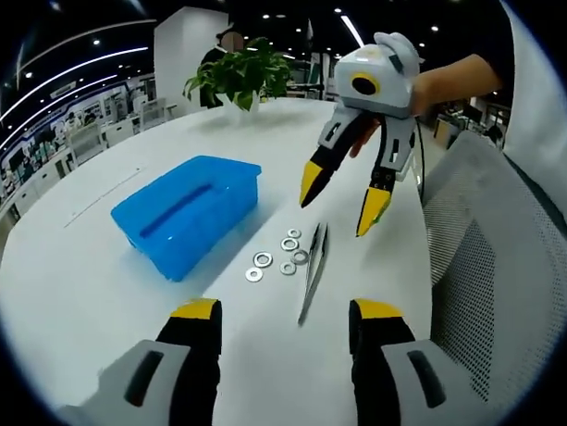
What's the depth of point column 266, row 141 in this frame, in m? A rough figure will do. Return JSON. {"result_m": 0.49}
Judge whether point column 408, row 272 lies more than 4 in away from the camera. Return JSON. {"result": true}
